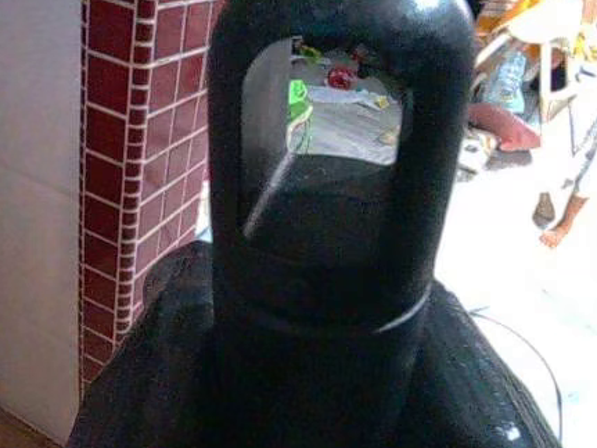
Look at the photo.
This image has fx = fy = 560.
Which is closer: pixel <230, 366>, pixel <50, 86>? pixel <230, 366>
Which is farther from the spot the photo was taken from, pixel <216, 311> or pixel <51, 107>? pixel <51, 107>
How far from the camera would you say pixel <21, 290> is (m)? 0.730 metres
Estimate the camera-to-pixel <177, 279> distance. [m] 0.073 metres
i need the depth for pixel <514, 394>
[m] 0.063 metres
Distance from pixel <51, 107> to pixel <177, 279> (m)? 0.555 metres
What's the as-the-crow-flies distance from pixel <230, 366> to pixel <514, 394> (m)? 0.031 metres
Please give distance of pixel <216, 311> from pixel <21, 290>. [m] 0.765 metres
